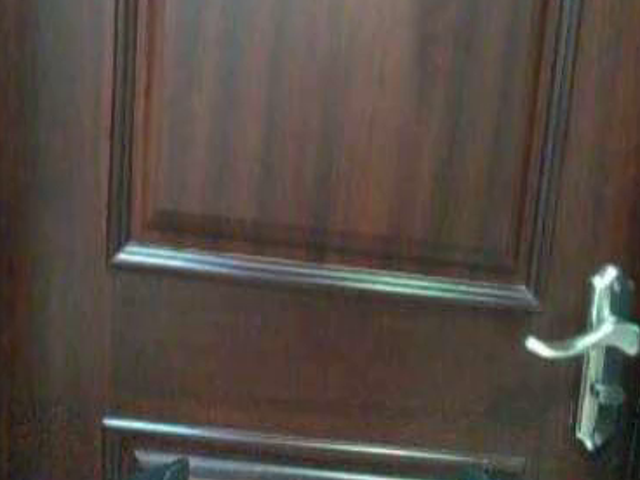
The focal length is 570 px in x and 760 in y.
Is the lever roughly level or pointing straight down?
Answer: Roughly level
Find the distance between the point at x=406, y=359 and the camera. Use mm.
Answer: 578
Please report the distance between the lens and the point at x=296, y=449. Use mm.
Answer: 577
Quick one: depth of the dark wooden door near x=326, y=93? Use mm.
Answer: 559
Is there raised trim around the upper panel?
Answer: Yes, raised molding frames the upper panel.
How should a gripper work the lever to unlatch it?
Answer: Press its free end downward
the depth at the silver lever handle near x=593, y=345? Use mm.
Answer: 543
